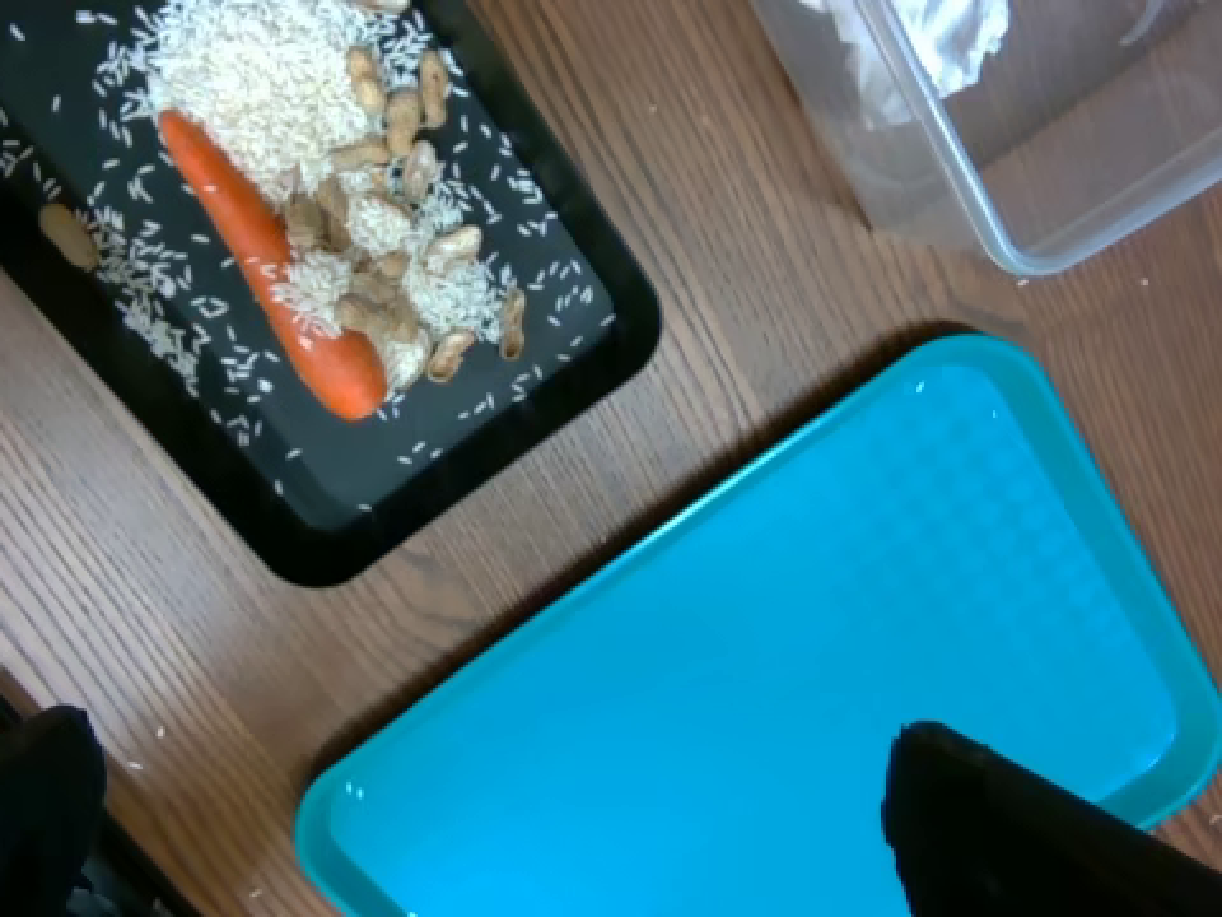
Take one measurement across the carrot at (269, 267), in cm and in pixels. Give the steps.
Physical span ≈ 13.6 cm
Edges: (161, 115), (373, 411)
Apparent span = √((373 - 161)² + (411 - 115)²) = 364 px
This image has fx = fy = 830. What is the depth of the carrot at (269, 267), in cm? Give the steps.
Depth = focal length · physical span / apparent span = 830 · 13.6 / 364 = 31.0 cm
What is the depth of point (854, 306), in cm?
36.3
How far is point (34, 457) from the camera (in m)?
0.35
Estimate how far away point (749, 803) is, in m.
0.43
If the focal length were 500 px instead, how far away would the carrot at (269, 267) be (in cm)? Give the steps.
Depth = focal length · physical span / apparent span = 500 · 13.6 / 364 = 18.7 cm
